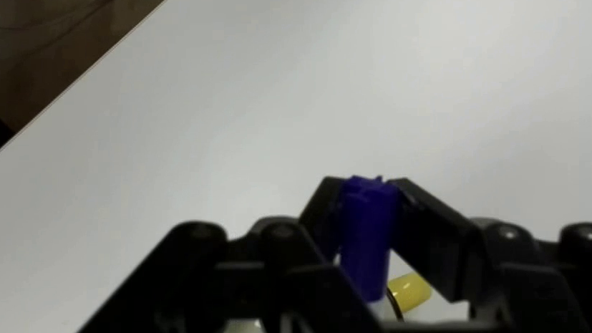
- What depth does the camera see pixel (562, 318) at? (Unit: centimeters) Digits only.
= 9.2
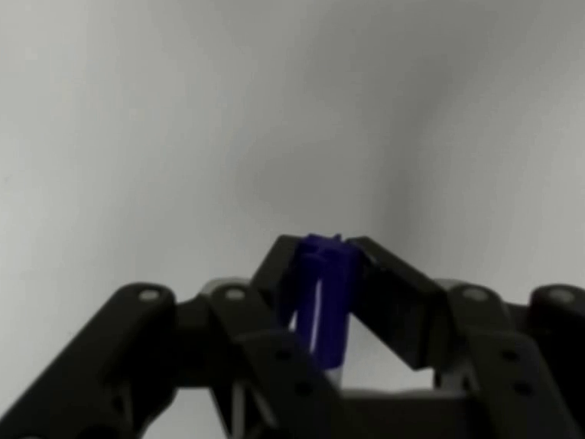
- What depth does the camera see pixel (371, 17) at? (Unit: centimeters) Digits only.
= 22.9
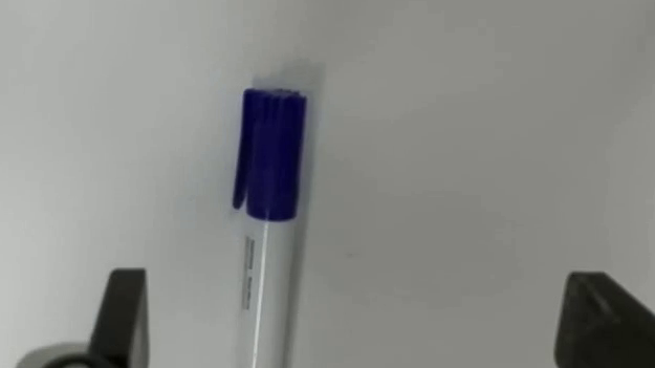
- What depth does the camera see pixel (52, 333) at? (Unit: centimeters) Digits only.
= 25.2
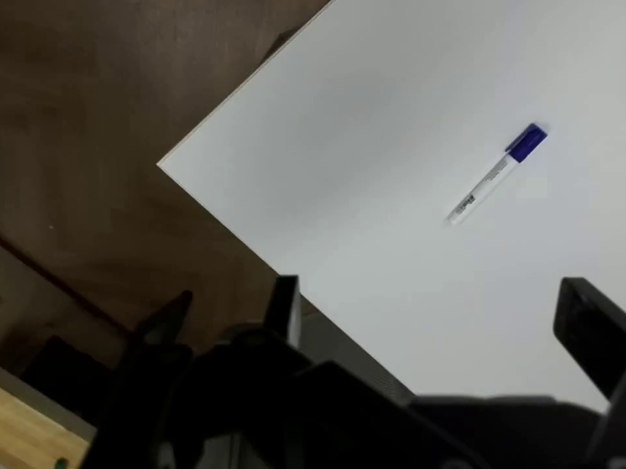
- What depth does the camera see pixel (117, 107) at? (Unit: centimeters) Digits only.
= 126.9
